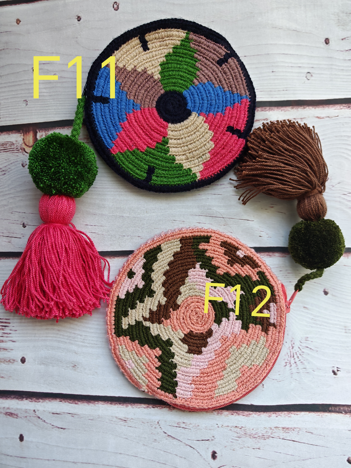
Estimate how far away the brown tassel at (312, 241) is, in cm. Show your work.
Endpoints: (257, 128), (300, 290)
True size ≈ 11.3 cm
Apparent size = √((300 - 257)² + (290 - 128)²) = 168 px
Focal length ≈ 320 px
Distance = focal length · true size / apparent size = 320 · 11.3 / 168 = 21.5 cm
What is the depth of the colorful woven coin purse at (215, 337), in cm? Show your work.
Endpoints: (196, 227), (196, 410)
True size ≈ 12.9 cm
Apparent size = 410 - 227 = 183 px
Distance = focal length · true size / apparent size = 320 · 12.9 / 183 = 22.6 cm
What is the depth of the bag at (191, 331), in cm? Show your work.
Endpoints: (196, 228), (196, 410)
True size ≈ 12.8 cm
Apparent size = 410 - 228 = 182 px
Distance = focal length · true size / apparent size = 320 · 12.8 / 182 = 22.5 cm
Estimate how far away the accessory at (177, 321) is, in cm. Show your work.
Endpoints: (196, 227), (195, 410)
True size ≈ 12.9 cm
Apparent size = √((196 - 195)² + (410 - 227)²) = 183 px
Distance = focal length · true size / apparent size = 320 · 12.9 / 183 = 22.6 cm
